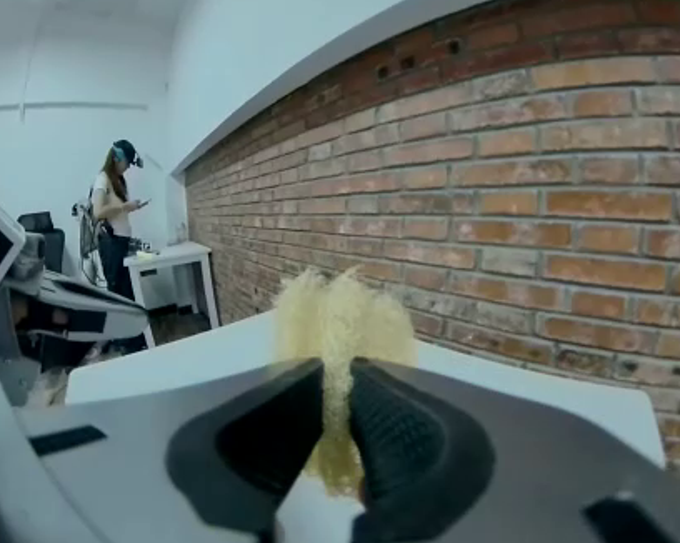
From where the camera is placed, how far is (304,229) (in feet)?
2.861

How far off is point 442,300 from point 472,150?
33.3 cm

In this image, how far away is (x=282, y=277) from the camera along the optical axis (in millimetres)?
1041

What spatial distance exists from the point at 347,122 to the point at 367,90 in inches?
4.18

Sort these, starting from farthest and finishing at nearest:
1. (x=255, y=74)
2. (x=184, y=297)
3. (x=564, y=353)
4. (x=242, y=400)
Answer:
(x=184, y=297), (x=255, y=74), (x=564, y=353), (x=242, y=400)

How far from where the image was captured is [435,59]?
41.9 cm

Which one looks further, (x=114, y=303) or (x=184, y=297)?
(x=184, y=297)

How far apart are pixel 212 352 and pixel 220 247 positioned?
1.219 meters

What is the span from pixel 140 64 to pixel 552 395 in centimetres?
340.1

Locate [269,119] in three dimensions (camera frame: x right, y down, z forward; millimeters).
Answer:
(-296, -622, 903)

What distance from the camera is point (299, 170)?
83.0cm

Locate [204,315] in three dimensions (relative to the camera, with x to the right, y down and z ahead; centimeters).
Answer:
(-126.8, 44.0, 223.0)

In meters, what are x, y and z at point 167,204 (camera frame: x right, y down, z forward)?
(-1.652, -0.601, 2.078)

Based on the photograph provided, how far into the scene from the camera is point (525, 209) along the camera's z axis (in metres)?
0.395

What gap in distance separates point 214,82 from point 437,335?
1.405 metres

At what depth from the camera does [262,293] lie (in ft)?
3.969

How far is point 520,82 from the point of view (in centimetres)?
32.9

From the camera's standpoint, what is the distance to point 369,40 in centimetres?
44.1

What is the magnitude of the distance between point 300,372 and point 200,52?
5.969ft

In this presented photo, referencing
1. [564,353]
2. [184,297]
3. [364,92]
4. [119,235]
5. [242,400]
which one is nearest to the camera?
[242,400]

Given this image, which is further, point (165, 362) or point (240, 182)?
point (240, 182)

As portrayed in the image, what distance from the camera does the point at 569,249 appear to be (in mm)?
357

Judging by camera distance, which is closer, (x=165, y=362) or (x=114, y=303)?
(x=114, y=303)
